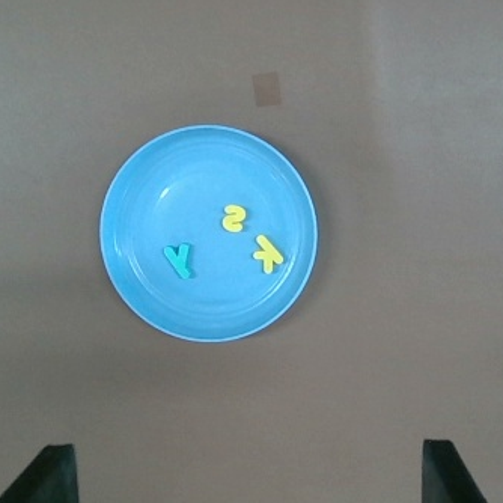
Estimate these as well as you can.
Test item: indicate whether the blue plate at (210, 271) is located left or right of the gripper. left
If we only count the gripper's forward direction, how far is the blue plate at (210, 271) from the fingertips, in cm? 39
